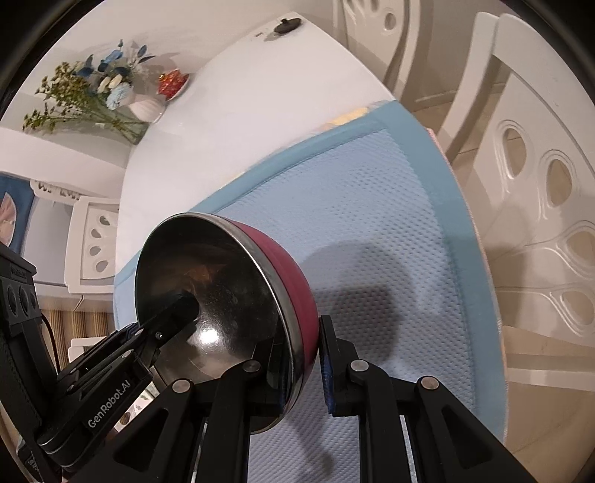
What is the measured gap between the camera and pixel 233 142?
314 millimetres

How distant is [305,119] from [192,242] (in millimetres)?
230

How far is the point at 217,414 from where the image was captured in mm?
51

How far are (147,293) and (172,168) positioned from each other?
371mm

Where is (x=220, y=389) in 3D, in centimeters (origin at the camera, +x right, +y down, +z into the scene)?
(-2.5, 4.1, 6.2)

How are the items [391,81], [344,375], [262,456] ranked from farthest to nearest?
[391,81] > [262,456] > [344,375]

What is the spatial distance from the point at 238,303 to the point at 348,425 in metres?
0.16

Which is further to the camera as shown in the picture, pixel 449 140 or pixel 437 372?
pixel 449 140

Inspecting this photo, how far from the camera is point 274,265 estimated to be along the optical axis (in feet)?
0.29

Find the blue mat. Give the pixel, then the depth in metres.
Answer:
(372,222), 0.201 metres

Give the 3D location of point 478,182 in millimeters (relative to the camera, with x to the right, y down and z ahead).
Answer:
(224, -99, 203)

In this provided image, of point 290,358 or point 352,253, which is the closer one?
point 290,358

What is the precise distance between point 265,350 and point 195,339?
0.306 ft

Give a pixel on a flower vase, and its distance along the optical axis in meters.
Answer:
(141, 104), 0.464 meters

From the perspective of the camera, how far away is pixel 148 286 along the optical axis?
0.14 metres

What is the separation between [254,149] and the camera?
28.5 centimetres

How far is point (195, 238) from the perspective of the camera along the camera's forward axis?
0.423 ft

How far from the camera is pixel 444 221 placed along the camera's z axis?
0.17 meters

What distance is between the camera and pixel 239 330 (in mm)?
150
